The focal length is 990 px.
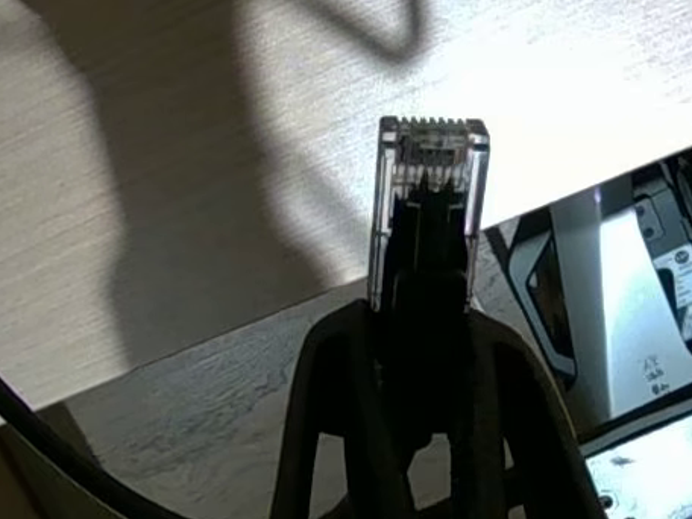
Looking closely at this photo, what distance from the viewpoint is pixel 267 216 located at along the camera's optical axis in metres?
0.442

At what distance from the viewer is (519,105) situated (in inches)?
16.72

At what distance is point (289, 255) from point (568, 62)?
143 millimetres

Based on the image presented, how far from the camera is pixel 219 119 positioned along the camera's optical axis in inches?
17.05

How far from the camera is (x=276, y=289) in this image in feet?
1.466

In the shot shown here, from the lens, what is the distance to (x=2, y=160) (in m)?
0.441

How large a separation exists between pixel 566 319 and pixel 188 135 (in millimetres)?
646

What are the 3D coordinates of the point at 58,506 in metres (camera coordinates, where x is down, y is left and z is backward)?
(0.339, 0.397, -1.322)

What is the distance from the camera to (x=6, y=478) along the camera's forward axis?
1.271m

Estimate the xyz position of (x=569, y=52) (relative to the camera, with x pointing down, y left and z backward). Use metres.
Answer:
(-0.084, -0.091, -0.419)

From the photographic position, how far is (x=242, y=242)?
44.4 centimetres

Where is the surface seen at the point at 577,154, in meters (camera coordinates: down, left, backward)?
(-0.043, -0.097, -0.427)

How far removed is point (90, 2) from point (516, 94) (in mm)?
181

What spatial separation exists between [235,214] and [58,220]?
0.080 metres

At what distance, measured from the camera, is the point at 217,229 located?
44.4cm

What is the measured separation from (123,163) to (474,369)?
1.149 feet

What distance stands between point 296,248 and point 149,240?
6.6 centimetres

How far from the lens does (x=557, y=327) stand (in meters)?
1.006
